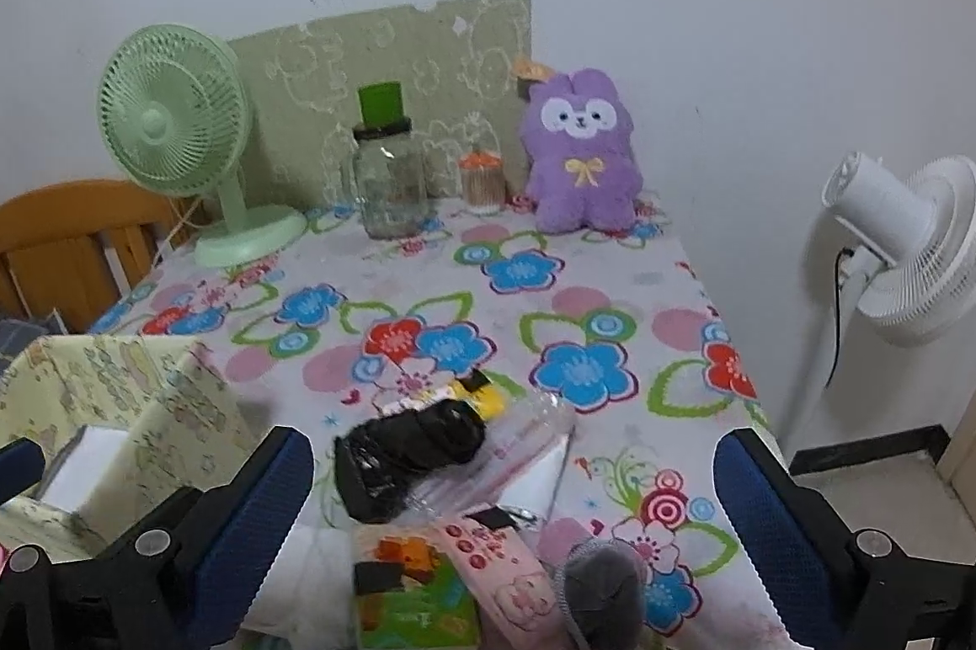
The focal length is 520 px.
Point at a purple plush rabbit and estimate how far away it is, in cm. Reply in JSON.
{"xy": [575, 128], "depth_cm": 58.9}
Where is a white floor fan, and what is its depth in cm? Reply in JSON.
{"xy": [936, 231], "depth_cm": 50.6}
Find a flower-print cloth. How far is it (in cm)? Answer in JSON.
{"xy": [317, 333], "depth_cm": 45.3}
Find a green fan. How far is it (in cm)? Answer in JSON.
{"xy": [173, 109], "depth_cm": 45.8}
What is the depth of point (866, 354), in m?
0.878
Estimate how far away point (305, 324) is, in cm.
47.1
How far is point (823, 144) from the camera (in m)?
0.676
